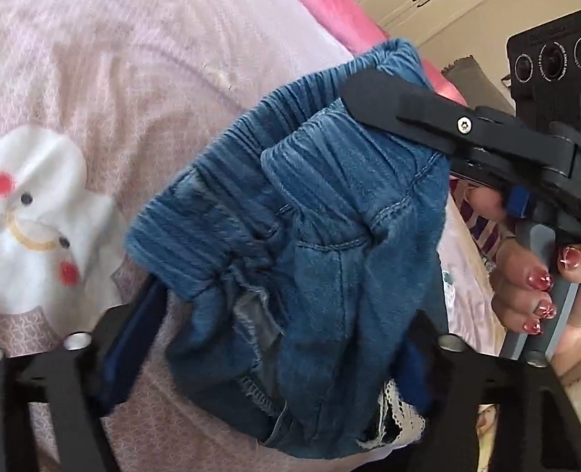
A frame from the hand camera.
> Locate the bed and estimate the distance from the camera (centimeters).
(x=53, y=46), 11.5 centimetres
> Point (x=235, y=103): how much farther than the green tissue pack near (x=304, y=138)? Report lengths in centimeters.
Not visible.
